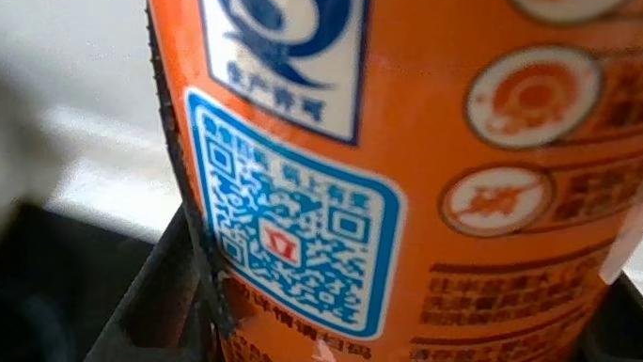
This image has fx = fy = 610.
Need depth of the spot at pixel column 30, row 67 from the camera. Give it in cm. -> 52.0
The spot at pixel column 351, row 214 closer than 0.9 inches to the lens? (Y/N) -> N
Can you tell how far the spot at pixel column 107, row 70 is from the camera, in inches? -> 19.4
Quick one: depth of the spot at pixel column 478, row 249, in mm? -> 51
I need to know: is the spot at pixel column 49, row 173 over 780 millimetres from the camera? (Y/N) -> N
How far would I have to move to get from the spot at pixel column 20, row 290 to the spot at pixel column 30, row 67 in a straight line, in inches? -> 7.5
